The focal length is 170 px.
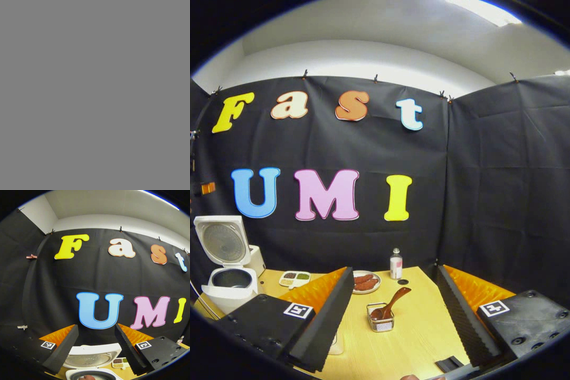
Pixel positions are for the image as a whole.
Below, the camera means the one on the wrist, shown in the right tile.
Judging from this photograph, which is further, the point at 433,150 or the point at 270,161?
the point at 433,150

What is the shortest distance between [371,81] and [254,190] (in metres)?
1.143

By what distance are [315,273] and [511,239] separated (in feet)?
3.515

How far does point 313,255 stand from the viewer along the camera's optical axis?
0.869 m

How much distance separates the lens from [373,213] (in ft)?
3.159

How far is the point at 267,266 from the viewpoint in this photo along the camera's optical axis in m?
0.792

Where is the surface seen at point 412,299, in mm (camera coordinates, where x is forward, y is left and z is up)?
(548, -124, -510)

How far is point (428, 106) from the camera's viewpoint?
1.140m

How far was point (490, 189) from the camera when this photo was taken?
824 mm

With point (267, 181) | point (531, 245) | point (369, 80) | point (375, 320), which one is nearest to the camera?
point (375, 320)

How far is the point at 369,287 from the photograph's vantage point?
0.649 m

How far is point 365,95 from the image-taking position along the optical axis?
3.244 feet

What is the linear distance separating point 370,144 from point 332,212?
50.0cm

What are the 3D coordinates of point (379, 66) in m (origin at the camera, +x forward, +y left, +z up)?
(1.112, 0.037, 1.244)

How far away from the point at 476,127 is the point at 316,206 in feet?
3.817

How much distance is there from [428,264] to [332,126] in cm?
119.9

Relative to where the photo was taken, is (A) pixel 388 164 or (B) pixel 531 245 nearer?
(B) pixel 531 245

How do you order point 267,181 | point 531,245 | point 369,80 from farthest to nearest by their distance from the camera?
1. point 369,80
2. point 267,181
3. point 531,245

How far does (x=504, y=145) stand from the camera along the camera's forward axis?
760mm

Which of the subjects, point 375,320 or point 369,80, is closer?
point 375,320

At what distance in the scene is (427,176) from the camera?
1080 millimetres

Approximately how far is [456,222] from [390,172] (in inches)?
22.29

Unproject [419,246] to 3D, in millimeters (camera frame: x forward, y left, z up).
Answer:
(1037, -258, -420)
